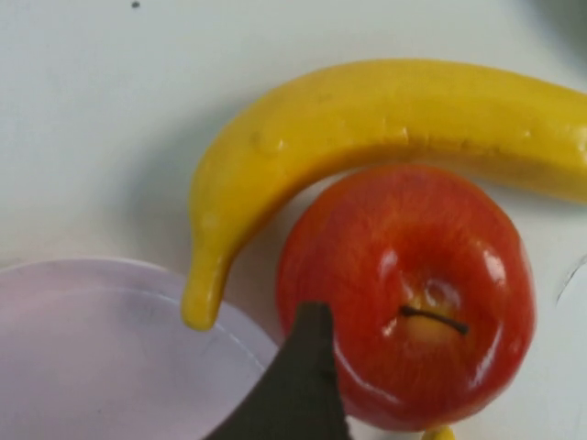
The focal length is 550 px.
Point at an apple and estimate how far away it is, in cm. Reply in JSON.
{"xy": [415, 258], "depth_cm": 15.1}
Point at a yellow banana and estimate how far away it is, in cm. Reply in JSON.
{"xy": [504, 127], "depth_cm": 18.5}
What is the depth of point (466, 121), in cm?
18.5
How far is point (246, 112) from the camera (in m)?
0.196
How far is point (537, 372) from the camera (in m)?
0.220
